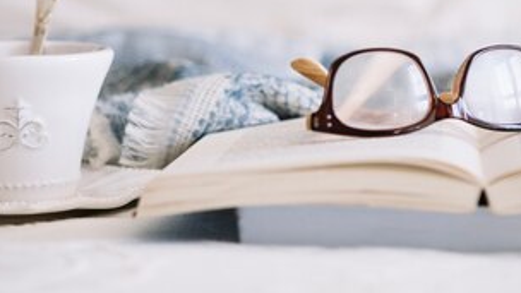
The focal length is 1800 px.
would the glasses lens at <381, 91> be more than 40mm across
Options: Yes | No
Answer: Yes
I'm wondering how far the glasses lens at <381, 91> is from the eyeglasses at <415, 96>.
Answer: 19mm
